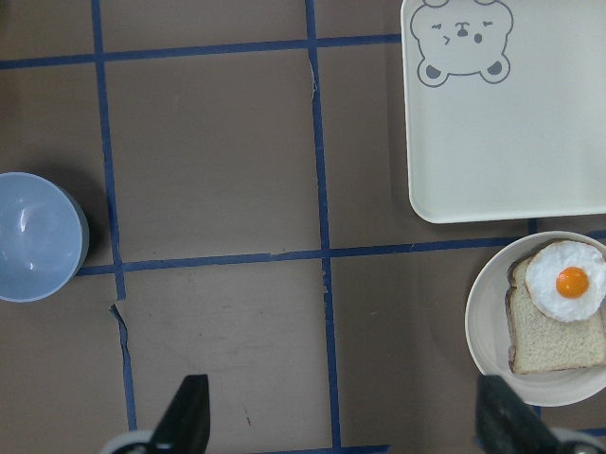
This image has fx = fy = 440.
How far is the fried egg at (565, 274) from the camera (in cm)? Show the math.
Actual size ≈ 9.0 cm
Opposite edges: (565, 240), (565, 322)
Apparent size = 322 − 240 = 82 px
Distance = focal length × actual size / apparent size = 440 × 9.0 / 82 = 48.3 cm
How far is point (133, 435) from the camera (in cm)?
50.8
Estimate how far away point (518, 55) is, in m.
0.494
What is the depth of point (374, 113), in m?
0.498
